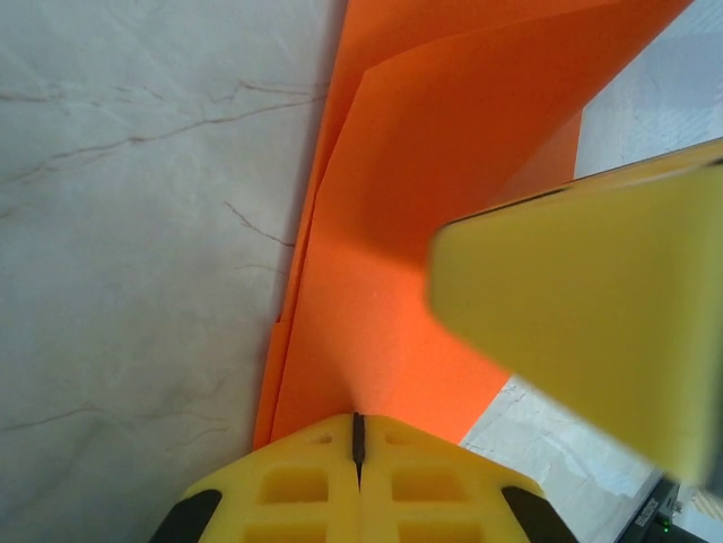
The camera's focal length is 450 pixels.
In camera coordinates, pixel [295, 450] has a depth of 7 centimetres.
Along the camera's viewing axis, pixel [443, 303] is 7 centimetres out.
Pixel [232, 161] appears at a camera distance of 6 centimetres.
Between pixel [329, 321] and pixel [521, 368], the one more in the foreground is pixel [521, 368].
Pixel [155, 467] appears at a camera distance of 7 centimetres.
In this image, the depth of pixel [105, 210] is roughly 5 centimetres.
